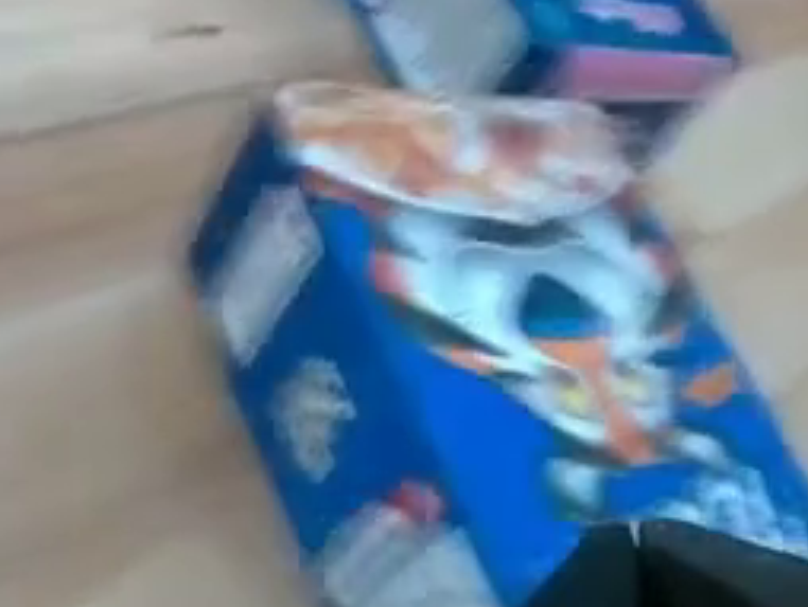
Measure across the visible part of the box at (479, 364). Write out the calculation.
Actual size ≈ 7.6 cm
Endpoints: (266, 456), (685, 277)
Size in pixels = √((685 - 266)² + (456 - 277)²) = 456 px
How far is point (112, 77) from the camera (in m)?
0.209
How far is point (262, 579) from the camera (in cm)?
16.5
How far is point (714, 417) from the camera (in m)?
0.163
